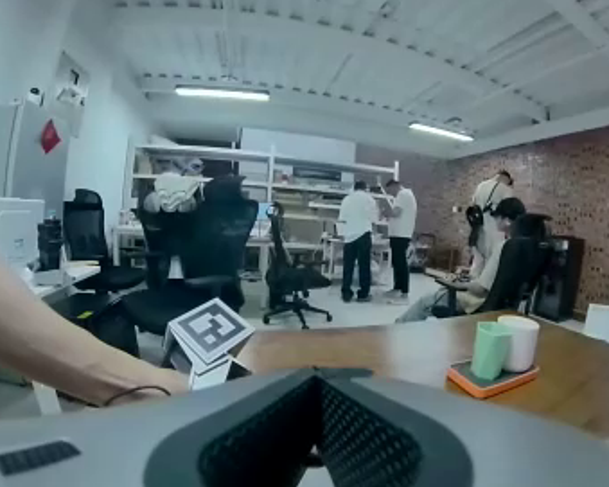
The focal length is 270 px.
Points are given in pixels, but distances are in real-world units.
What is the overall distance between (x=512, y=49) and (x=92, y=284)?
14.476 feet

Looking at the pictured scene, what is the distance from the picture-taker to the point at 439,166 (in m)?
4.710

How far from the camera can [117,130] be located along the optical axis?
2.786m

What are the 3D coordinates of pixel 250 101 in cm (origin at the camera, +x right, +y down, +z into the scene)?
(-81.6, -211.4, 373.4)

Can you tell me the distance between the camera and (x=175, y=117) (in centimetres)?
362.6

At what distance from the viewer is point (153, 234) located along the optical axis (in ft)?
5.523

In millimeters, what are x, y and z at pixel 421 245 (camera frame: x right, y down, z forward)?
(2106, 41, 4665)

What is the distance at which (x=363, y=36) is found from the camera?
91.42 inches

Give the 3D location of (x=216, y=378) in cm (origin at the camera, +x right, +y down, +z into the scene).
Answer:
(-8.2, 12.5, 23.3)

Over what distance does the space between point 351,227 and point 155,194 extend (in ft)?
7.246

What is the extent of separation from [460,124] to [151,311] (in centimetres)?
487.6

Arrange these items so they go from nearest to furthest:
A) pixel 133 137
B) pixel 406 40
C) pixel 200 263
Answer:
pixel 200 263, pixel 406 40, pixel 133 137

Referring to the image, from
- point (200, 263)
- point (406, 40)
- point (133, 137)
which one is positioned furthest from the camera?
point (133, 137)

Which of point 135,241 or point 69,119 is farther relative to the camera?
point 135,241

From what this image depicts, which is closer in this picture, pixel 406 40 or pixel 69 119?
pixel 69 119

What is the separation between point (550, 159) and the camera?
9.614 ft

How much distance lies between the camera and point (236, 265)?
160.4cm

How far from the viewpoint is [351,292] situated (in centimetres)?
328.4

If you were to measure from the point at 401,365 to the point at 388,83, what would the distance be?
3662mm

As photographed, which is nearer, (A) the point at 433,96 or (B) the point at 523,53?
(B) the point at 523,53

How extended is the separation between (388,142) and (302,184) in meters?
1.611

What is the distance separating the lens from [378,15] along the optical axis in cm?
197.8

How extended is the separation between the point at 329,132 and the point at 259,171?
1243 millimetres
